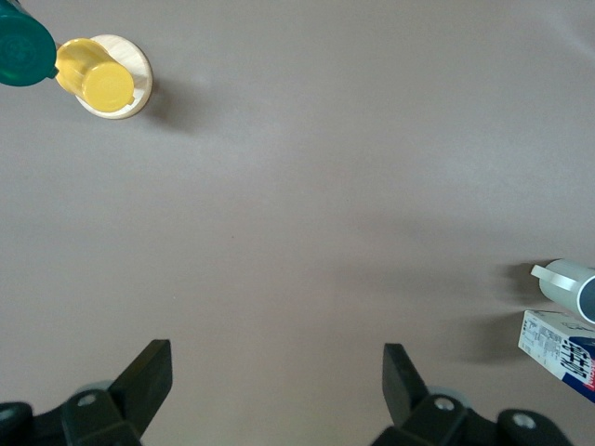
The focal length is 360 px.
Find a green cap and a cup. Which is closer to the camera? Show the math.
Green cap: pixel (28, 45), depth ≈ 32.7 cm
Cup: pixel (89, 73), depth ≈ 43.1 cm
Comparison: 32.7 < 43.1
Closer: green cap
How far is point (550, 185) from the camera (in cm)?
60.2
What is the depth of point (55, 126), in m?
0.607
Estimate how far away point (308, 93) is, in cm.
58.9
